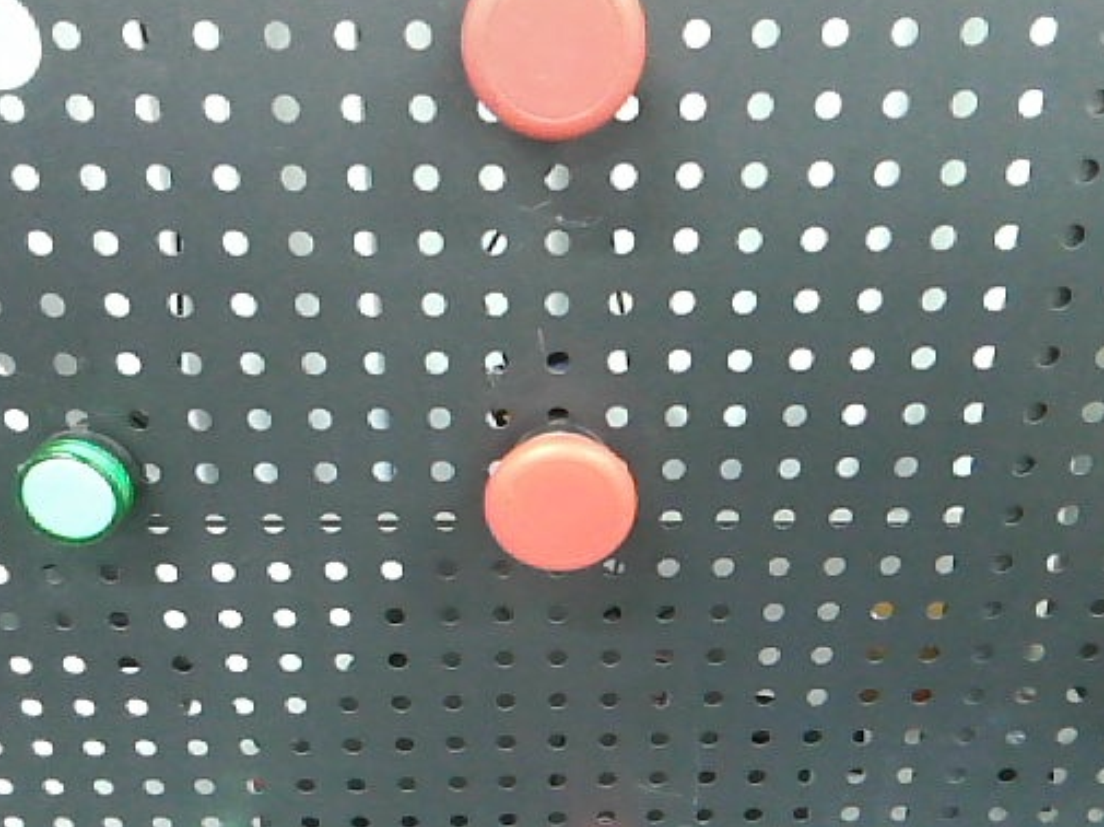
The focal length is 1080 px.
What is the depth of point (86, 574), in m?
0.306
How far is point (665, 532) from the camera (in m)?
0.302
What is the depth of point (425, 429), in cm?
28.9
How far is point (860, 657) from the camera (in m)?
0.322
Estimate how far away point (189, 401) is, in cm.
28.2
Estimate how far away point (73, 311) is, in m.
0.273
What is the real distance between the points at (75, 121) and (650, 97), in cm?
13.5
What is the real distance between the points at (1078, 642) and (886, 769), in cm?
7.0
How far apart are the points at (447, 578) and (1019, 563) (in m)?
0.165
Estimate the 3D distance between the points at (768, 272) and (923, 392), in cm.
5.5
